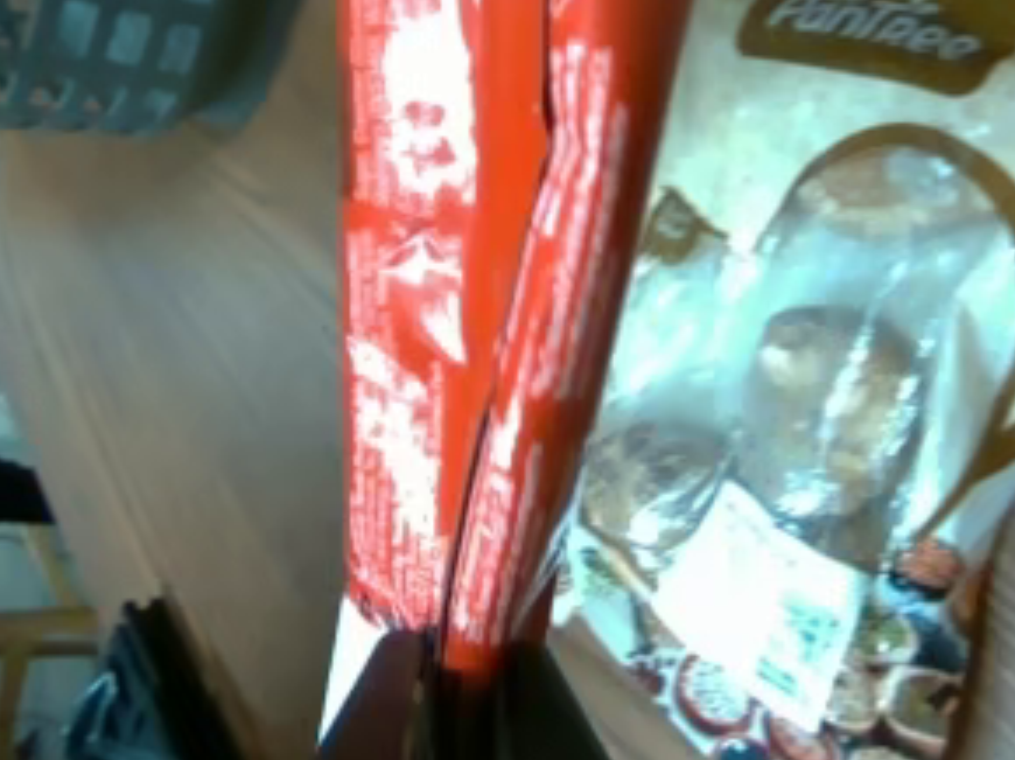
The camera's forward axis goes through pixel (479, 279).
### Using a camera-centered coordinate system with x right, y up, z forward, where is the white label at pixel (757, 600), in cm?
(6.4, -7.4, 26.0)

